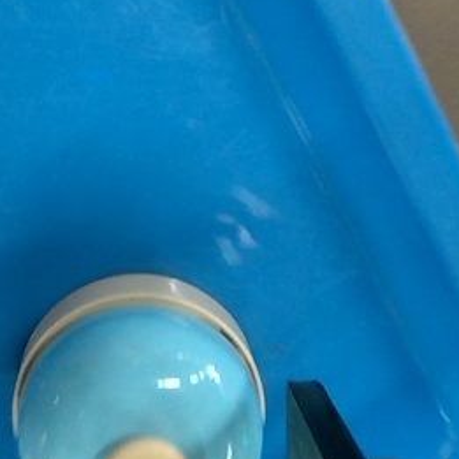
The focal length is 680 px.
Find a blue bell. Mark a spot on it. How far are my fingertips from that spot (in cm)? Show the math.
Where the fingertips would meet: at (85, 396), depth ≈ 16.4 cm
Blue bell: at (139, 405), depth ≈ 14.5 cm
Ahead = object depth - fingertip depth = 14.5 - 16.4 = -1.9 cm
Right of the fingertips ≈ 1.3 cm
Down from the fingertips ≈ -0.5 cm
Total distance = √(ahead² + right² + down²) = √((-1.9)² + 1.3² + (-0.5)²) = 2.4 cm
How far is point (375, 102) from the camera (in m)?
0.14
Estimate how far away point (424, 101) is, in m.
0.14
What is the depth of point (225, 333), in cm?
16.6
